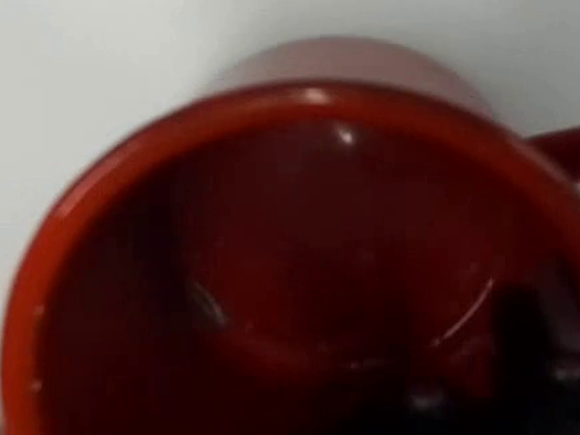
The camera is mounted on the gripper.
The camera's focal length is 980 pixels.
Q: How far away from the viewer does the mug at pixel (354, 229) sit? In meters, please.
A: roughly 0.21 m
Q: Is the camera more than 0.46 m away from the spot at (157, 398)? Yes or no?
A: no
Q: Depth to the spot at (567, 71), please. In meters, please.
A: roughly 0.21 m
Q: distance the mug at pixel (354, 229) and the spot at (567, 71)
In meters, please.
A: roughly 0.06 m
Q: Report the depth value at the spot at (269, 194). In meters, please.
A: roughly 0.21 m
Q: Where along the depth axis is the spot at (253, 426), counting from the camera? In meters, please.
A: roughly 0.20 m
Q: The spot at (185, 94) is how far from the camera? In meters, please.
A: roughly 0.22 m
